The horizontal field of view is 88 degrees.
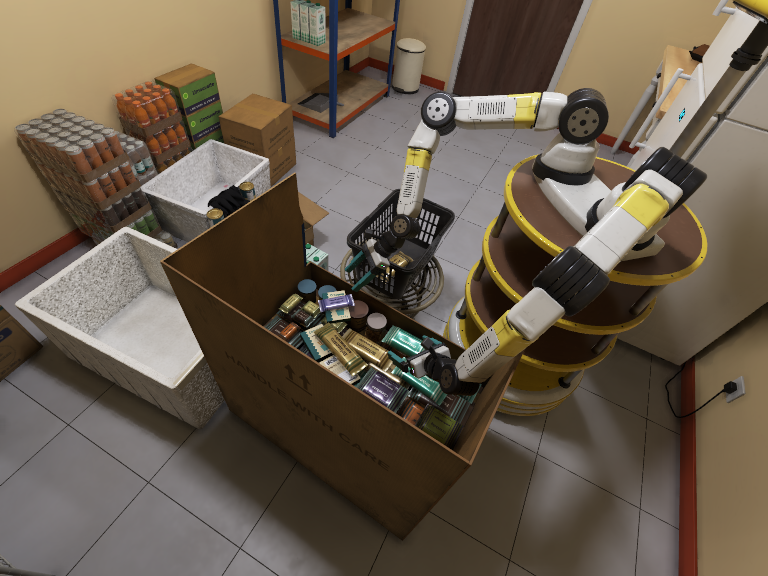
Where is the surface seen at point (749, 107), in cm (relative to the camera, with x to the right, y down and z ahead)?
(108.5, -53.6, 117.5)

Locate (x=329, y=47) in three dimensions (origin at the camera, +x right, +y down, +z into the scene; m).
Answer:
(-0.342, -1.509, 2.485)

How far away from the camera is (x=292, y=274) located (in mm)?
1465

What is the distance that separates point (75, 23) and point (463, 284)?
2063mm

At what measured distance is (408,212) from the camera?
3.989 ft

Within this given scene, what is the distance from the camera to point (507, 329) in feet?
2.57

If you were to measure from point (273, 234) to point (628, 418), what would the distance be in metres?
1.66

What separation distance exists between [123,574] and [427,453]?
1128 mm

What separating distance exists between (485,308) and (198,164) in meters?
1.78

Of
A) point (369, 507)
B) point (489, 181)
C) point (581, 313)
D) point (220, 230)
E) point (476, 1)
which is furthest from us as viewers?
point (476, 1)

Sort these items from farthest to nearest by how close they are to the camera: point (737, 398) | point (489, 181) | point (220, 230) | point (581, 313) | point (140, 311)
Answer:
point (489, 181) > point (140, 311) > point (737, 398) > point (581, 313) > point (220, 230)

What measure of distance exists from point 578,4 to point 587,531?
3292 millimetres

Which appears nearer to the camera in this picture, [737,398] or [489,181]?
[737,398]

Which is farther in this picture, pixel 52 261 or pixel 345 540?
pixel 52 261

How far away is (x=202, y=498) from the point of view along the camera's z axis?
135.8cm

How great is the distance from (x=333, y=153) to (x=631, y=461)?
2459mm

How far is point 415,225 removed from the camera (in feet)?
4.06

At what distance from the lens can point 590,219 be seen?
1.02m

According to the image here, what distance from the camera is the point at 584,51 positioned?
2.99 m

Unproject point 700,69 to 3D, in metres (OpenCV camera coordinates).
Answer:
(1.212, -0.837, 1.517)

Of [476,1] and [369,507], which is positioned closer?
[369,507]

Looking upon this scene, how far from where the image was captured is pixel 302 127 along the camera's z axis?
9.812ft

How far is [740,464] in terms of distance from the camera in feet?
4.39
